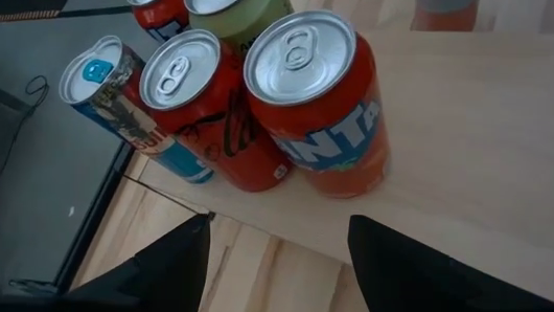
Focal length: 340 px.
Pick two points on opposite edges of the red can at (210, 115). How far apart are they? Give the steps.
Physical size ≈ 12.1 cm
Edge pixels: (171, 40), (250, 191)
Size in the image = √((250 - 171)² + (191 - 40)²) = 170 px
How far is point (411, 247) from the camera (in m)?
0.080
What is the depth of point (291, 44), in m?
0.163
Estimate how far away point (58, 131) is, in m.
1.965
